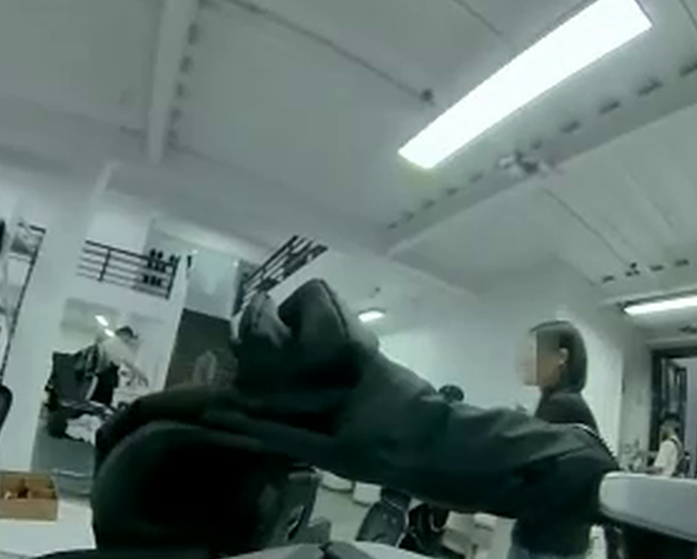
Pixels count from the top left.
Find the depth of the round white table located at (23, 535).
A) 0.70 m B) 1.27 m C) 0.38 m
Answer: A
Which is more close to camera, point (557, 229) or point (600, 76)?
A) point (600, 76) B) point (557, 229)
Answer: A
Are the camera and point (407, 169) separated by more than 6 m?
A) Yes B) No
Answer: B
Please tell me whether point (214, 6) or point (572, 176) is farther from the camera.
A) point (572, 176) B) point (214, 6)
Answer: A
Nearer to camera: point (322, 219), or point (284, 131)?
A) point (322, 219) B) point (284, 131)
Answer: B
